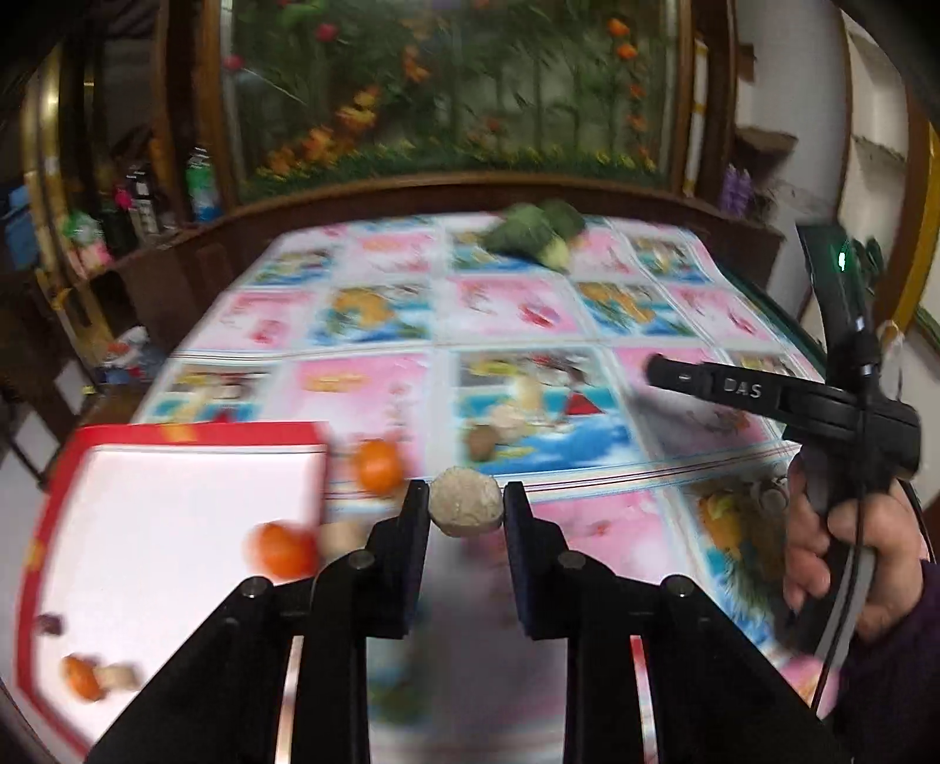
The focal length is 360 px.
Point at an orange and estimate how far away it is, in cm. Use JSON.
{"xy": [380, 471], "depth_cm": 19.5}
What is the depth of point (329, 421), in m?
0.26
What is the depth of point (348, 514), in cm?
20.1
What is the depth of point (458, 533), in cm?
11.8
